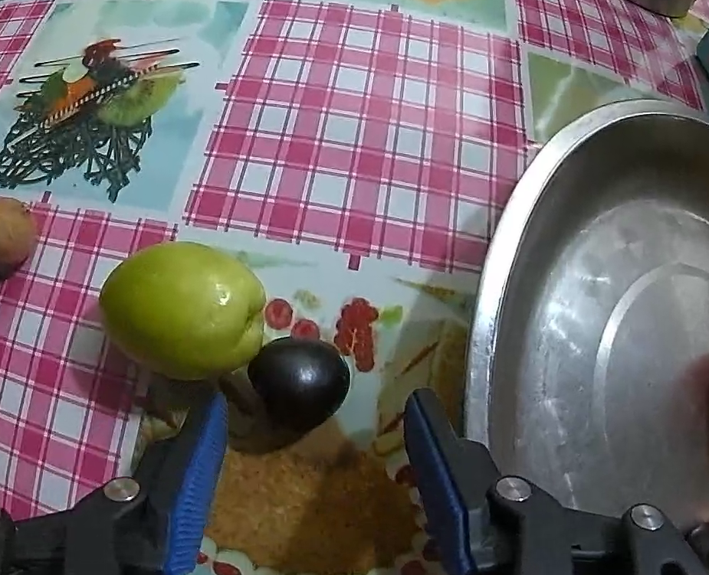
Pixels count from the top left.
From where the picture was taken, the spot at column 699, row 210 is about 17.2 centimetres away.
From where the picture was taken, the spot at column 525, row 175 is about 13.2 centimetres away.
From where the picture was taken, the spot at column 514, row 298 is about 13.1 centimetres away.
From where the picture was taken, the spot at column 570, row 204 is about 15.0 centimetres away.
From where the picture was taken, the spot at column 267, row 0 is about 18.6 centimetres away.
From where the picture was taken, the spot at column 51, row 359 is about 13.5 centimetres away.
